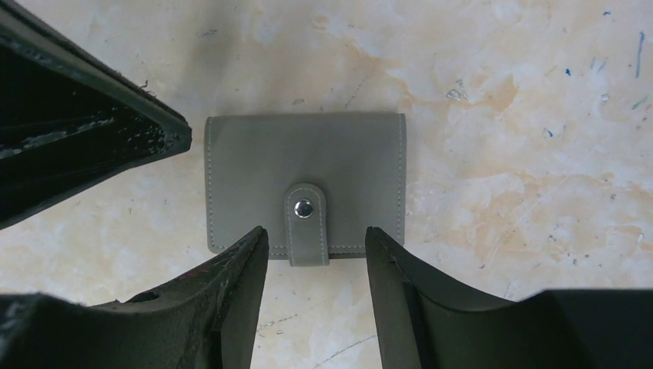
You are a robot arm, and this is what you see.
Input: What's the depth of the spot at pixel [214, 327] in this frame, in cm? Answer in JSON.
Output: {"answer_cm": 7.5}
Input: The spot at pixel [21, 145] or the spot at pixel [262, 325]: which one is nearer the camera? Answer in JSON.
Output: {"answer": "spot at pixel [21, 145]"}
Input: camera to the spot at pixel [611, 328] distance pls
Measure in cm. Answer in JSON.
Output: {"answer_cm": 3.2}
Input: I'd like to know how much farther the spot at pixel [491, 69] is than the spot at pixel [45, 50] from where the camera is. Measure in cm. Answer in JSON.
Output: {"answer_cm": 9.5}
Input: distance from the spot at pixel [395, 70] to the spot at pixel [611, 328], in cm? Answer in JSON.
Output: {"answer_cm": 17.0}
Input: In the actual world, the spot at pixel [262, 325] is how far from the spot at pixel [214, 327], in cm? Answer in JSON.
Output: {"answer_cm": 13.7}
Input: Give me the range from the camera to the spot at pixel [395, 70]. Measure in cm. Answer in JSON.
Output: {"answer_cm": 18.2}
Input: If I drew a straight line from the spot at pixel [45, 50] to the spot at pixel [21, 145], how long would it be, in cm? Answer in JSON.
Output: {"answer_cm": 3.0}
